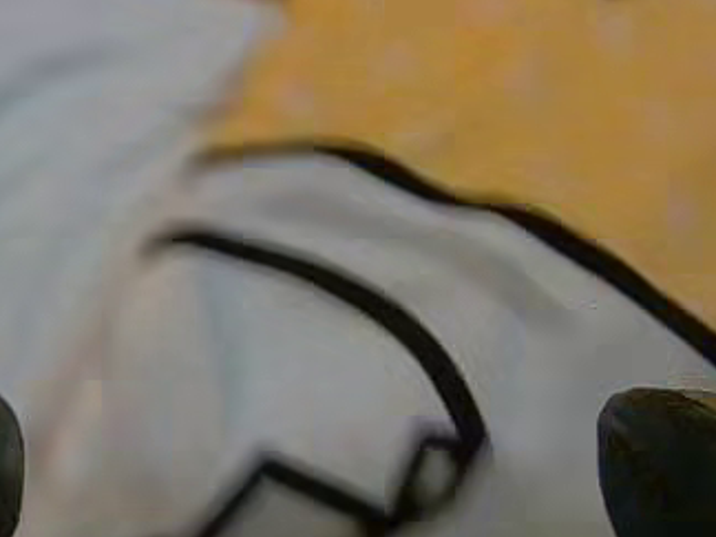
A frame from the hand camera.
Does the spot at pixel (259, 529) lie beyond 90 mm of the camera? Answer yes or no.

Yes

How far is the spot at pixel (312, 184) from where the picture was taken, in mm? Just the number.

175

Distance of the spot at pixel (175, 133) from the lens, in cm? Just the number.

19.9

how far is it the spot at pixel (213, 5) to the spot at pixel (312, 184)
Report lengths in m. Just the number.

0.073

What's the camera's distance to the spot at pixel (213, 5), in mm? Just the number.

223

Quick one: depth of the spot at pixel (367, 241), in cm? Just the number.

16.9

